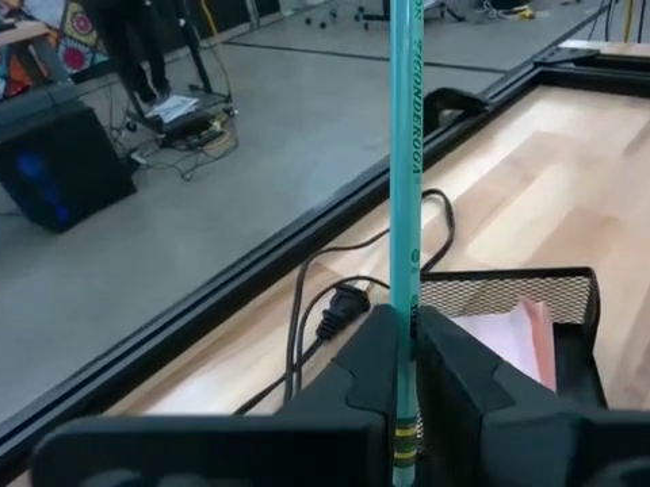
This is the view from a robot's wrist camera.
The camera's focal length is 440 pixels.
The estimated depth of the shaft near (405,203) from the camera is 0.1 m.
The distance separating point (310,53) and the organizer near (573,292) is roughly 4.2 m.
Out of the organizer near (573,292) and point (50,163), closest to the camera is the organizer near (573,292).
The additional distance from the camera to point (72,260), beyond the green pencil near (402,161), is 2.0 m.
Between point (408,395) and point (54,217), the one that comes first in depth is point (408,395).
